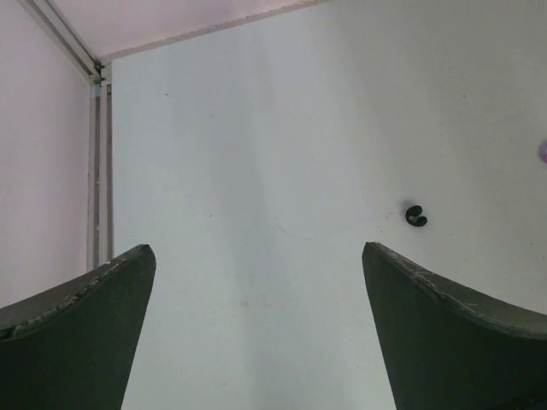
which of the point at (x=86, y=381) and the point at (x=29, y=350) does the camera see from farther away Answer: point at (x=86, y=381)
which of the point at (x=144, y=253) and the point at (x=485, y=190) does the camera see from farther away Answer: point at (x=485, y=190)
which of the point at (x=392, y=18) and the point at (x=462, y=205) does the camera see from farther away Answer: point at (x=392, y=18)
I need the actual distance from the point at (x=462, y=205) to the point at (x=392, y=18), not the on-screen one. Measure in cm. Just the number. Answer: 32.9
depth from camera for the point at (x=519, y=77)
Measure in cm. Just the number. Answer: 52.0
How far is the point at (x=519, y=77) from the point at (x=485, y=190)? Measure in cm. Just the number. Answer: 18.6
